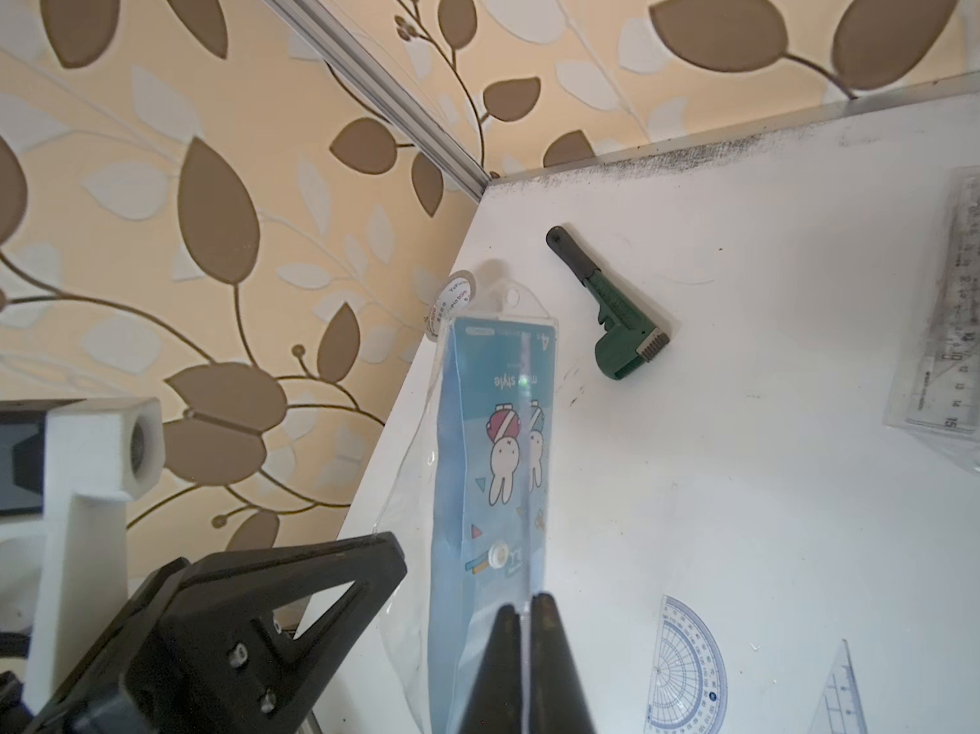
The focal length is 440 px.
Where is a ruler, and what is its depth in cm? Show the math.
Location: (686, 708)
Edges: (651, 674), (726, 684)
Apparent size = √((726 - 651)² + (684 - 674)²) = 76 px
Actual size ≈ 4.7 cm
Distance = focal length × actual size / apparent size = 440 × 4.7 / 76 = 27.2 cm
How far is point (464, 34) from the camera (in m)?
0.48
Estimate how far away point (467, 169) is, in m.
0.70
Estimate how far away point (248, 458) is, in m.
0.60
